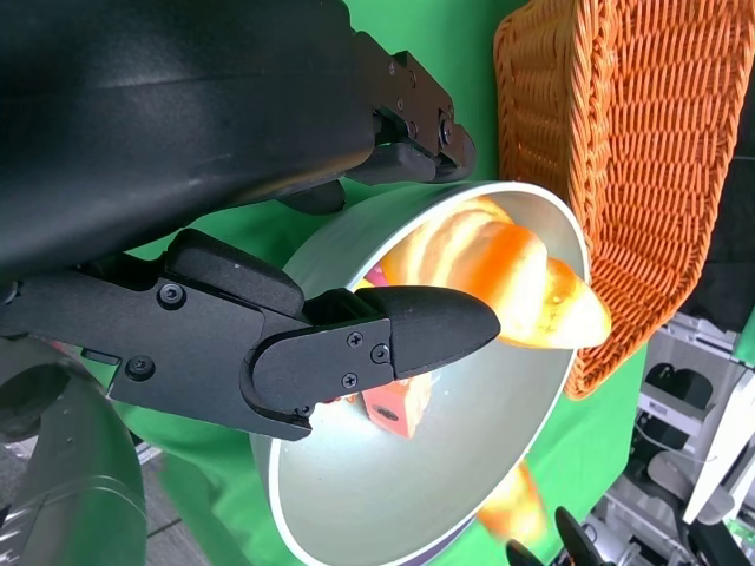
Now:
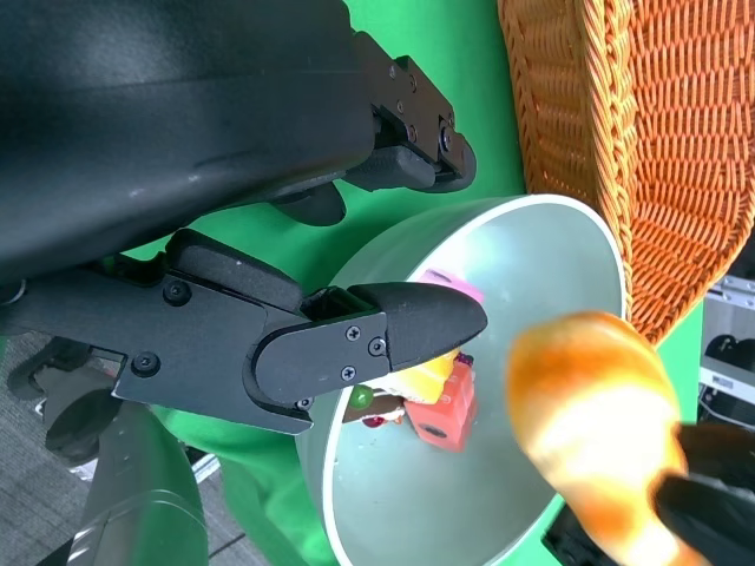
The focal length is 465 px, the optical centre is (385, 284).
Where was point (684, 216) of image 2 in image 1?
[641, 260]
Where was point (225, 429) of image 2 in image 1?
[183, 428]
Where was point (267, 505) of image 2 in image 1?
[216, 503]
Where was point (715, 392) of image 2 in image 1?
[650, 416]
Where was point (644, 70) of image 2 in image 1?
[621, 120]
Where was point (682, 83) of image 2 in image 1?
[653, 138]
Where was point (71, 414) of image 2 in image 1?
[12, 388]
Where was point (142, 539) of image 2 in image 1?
[79, 525]
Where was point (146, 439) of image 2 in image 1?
[93, 421]
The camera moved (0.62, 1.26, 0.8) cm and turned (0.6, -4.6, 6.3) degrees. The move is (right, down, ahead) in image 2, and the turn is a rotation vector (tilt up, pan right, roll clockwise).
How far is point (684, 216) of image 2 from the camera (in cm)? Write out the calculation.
Match in image 1: (641, 260)
Lens distortion: small
With the camera's turn undone = (641, 260) rotated by (-0.6, 4.6, -6.3) degrees = (687, 232)
Disparity in y = 232 - 216 = 16 px
Pixels from centre = 232 - 284 = -52 px
Depth = (focal length * move down - pixels from centre * move ahead) / disparity = (465 * 1.26 - (-52) * 0.8) / 16 = (585.9 - (-41.6)) / 16 = 627.5 / 16 = 39.2 cm
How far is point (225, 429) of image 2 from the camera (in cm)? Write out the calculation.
Match in image 1: (183, 428)
Lens distortion: small
With the camera's turn undone = (183, 428) rotated by (-0.6, 4.6, -6.3) degrees = (242, 448)
Disparity in y = 448 - 429 = 19 px
Pixels from centre = 448 - 284 = 164 px
Depth = (focal length * move down - pixels from centre * move ahead) / disparity = (465 * 1.26 - 164 * 0.8) / 19 = (585.9 - 131.2) / 19 = 454.7 / 19 = 23.9 cm
